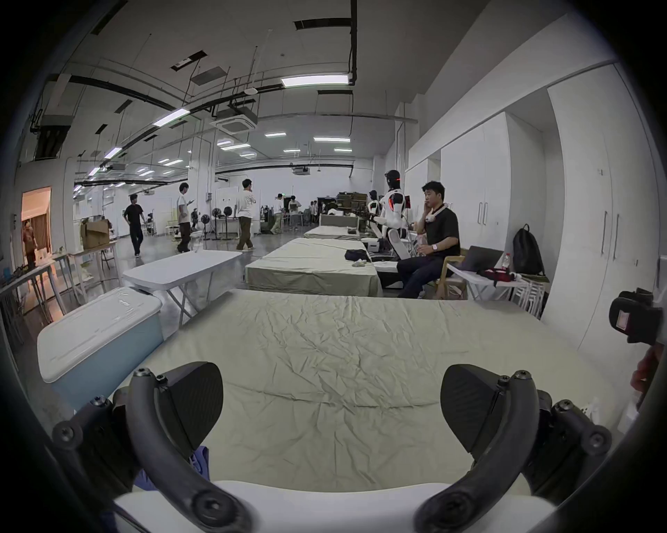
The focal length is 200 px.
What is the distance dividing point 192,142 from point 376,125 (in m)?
7.31

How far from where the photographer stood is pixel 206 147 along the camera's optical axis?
6062mm

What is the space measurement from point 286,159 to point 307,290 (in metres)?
7.43

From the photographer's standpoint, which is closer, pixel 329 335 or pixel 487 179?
pixel 329 335

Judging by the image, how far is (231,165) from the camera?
22.994 ft

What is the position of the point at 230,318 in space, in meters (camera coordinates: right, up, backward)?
(-0.475, -0.233, -0.808)

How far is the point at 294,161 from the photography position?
7.22m

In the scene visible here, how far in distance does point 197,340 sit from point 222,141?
8871 mm

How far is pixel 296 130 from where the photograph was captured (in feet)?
21.28

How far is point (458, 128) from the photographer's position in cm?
211.1

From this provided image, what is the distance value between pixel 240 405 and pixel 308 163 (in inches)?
326.38

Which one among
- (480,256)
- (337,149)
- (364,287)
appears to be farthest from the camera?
(337,149)

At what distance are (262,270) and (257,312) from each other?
0.76 meters

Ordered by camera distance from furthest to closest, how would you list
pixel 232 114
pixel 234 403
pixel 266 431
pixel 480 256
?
1. pixel 232 114
2. pixel 480 256
3. pixel 234 403
4. pixel 266 431

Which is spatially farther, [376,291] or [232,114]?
[232,114]

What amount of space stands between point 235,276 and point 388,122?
710.1cm

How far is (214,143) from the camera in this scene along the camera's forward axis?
6.25m

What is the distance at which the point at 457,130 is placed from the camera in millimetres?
2153

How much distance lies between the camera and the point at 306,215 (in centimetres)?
749.9

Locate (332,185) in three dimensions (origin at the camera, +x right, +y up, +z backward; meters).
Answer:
(-0.051, 3.260, -7.404)

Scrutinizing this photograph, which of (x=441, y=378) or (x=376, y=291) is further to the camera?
(x=376, y=291)

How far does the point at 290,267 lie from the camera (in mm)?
1653

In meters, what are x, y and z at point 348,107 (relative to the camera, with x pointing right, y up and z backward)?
(0.500, 5.457, -5.294)
